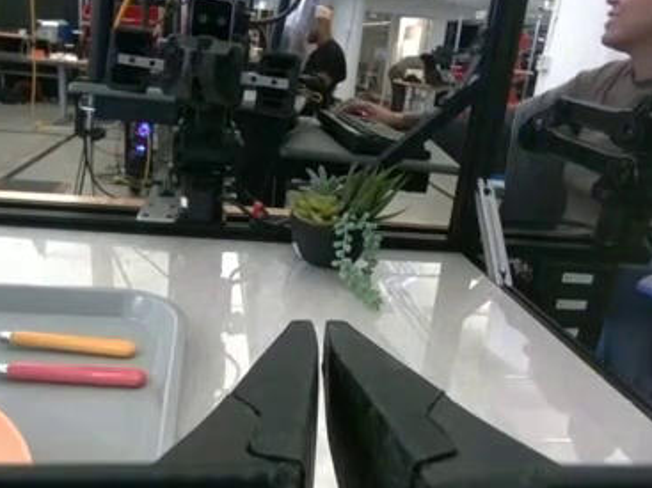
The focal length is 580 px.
deeper of the spot at pixel x=638, y=485 and the spot at pixel x=190, y=190 ... the spot at pixel x=190, y=190
the spot at pixel x=206, y=231 depth ... 33.1 inches
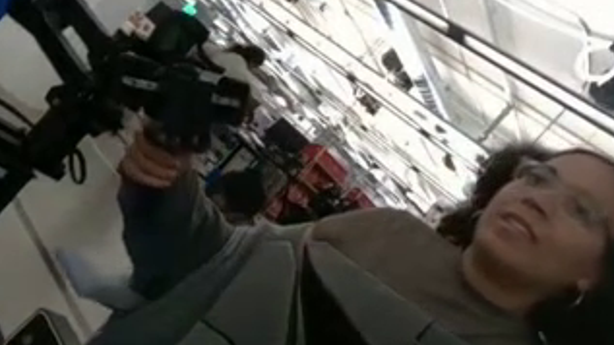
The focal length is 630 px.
the spot at pixel x=330, y=280 depth ... 3.5 inches
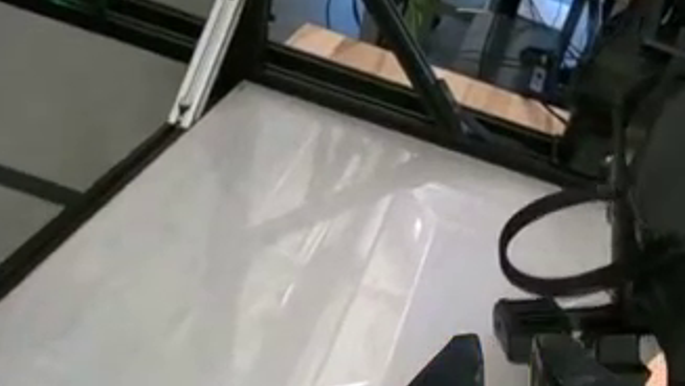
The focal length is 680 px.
the spot at pixel x=598, y=290 depth ... 11.6 inches
